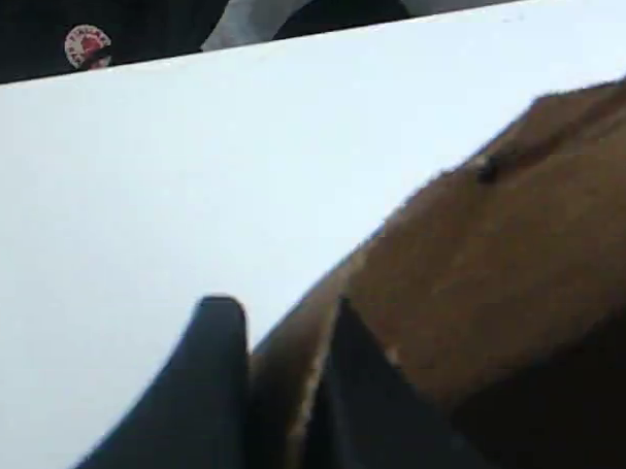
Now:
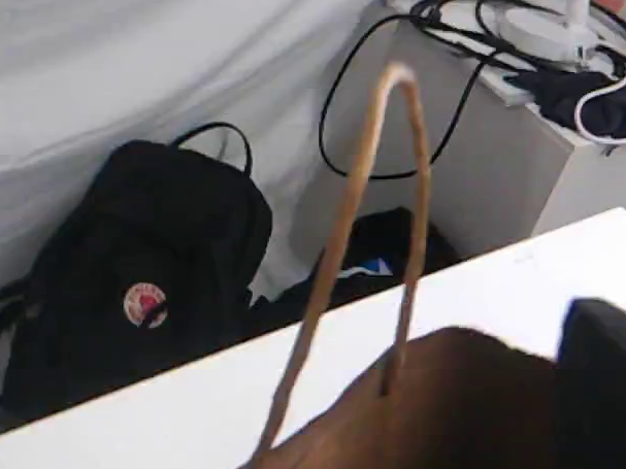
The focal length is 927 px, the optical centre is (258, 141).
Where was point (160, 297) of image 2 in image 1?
[104, 42]
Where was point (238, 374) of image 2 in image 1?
[170, 86]
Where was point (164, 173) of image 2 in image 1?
out of view
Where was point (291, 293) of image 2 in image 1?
hidden
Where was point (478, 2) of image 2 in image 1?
out of view
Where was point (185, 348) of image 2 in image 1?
hidden
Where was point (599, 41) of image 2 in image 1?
out of view
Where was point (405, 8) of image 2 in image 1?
out of view
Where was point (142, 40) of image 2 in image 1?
out of view
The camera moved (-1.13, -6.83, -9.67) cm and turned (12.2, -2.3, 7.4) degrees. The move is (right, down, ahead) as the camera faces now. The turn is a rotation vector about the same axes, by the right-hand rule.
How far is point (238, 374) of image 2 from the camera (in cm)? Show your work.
In image 1: (170, 86)
Lens distortion: small
Without the rotation = (170, 86) rotated by (-12.2, 2.3, -7.4) degrees = (213, 293)
Disparity in y = 293 - 374 = -81 px
Pixels from centre = 293 - 141 = 152 px
Depth = (focal length · move down - pixels from centre · move ahead) / disparity = (927 · (-6.83) - 152 · (-9.67)) / (-81) = (-6331.41 - (-1469.84)) / (-81) = -4861.57 / (-81) = 60.0 cm
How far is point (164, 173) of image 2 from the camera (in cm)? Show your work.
In image 1: out of view, so can't triangulate
Depth by eye ≈ 141.2 cm
